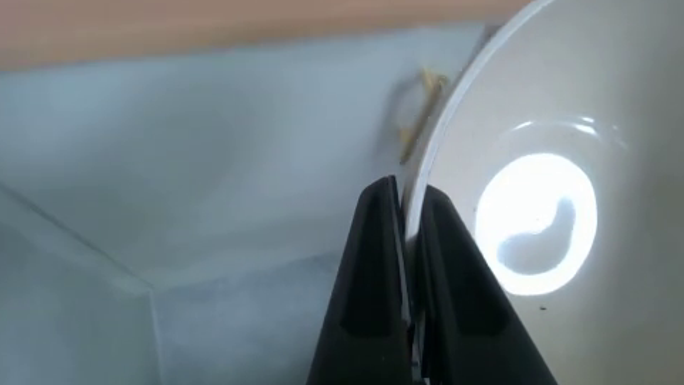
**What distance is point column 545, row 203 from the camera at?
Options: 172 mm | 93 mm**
172 mm

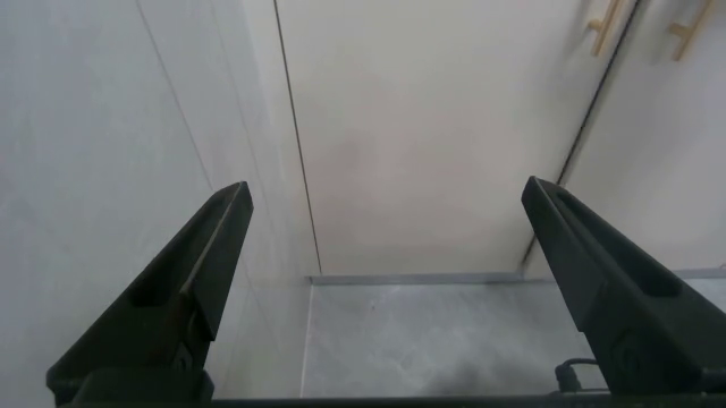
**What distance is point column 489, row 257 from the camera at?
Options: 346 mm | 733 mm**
733 mm

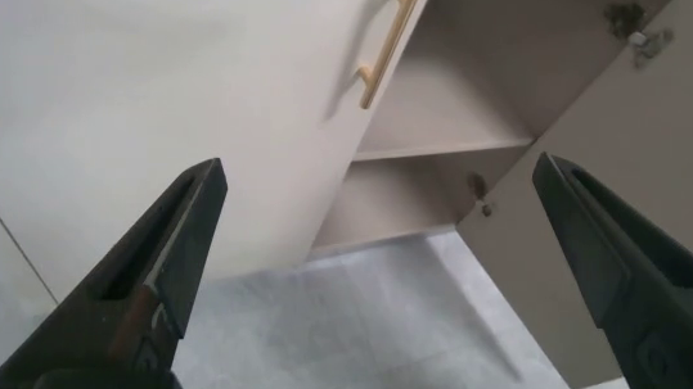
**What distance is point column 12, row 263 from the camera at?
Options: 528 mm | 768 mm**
528 mm

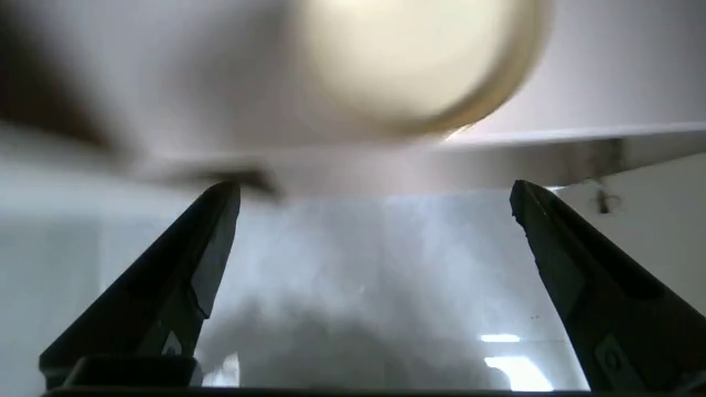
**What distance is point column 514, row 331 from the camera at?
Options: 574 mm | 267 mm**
574 mm

